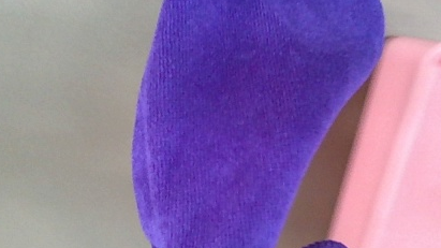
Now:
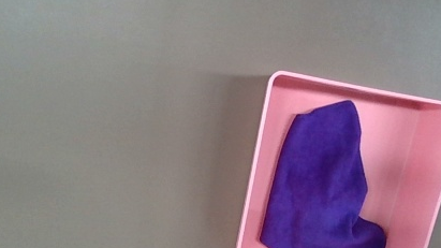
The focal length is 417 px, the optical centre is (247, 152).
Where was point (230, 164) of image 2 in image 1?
[304, 192]
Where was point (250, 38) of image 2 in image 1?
out of view
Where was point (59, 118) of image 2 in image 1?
[7, 116]
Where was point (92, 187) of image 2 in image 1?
[75, 225]
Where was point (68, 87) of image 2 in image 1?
[15, 61]
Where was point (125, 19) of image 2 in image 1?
out of view
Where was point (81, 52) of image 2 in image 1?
out of view
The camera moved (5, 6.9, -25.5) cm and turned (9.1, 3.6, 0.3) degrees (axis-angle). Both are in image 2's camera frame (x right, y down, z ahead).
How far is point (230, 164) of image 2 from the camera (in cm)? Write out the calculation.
Match in image 1: (304, 192)
Lens distortion: small
Without the rotation = (304, 192) rotated by (-9.1, -3.6, -0.3) degrees = (279, 260)
Shift in y = 260 - 164 = 96 px
Pixels from centre = 260 - 152 = 108 px
Depth = (focal length * move down - pixels from centre * move ahead) / shift = (417 * 6.9 - 108 * (-25.5)) / 96 = (2877.3 - (-2754)) / 96 = 5631.3 / 96 = 58.7 cm
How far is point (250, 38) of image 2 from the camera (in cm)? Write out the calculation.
Match in image 1: out of view, so can't triangulate
Depth: about 54.9 cm
